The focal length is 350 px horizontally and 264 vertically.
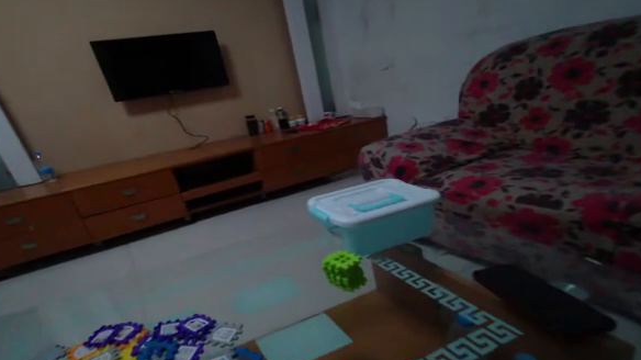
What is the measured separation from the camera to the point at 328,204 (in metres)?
0.777

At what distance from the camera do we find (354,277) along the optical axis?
2.067 feet

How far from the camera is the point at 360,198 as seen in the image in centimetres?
78.7

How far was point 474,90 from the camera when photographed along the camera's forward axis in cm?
169.4

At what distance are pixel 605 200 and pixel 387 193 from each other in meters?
0.575

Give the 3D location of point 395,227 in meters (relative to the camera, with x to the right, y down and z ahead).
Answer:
(0.150, 0.131, 0.759)

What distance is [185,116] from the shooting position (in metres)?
2.235

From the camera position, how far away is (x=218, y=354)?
49.8cm

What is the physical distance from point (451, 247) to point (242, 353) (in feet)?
3.412

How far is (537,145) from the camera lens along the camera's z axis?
1.523 m

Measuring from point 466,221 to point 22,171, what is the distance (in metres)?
2.267

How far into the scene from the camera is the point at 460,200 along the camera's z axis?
117.1 centimetres

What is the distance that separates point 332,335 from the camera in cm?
52.7

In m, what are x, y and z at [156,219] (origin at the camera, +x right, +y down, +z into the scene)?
(-0.949, 0.301, 1.889)

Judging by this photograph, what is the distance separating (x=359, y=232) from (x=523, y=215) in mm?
578

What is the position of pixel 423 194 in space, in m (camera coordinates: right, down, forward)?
(0.213, 0.040, 0.788)
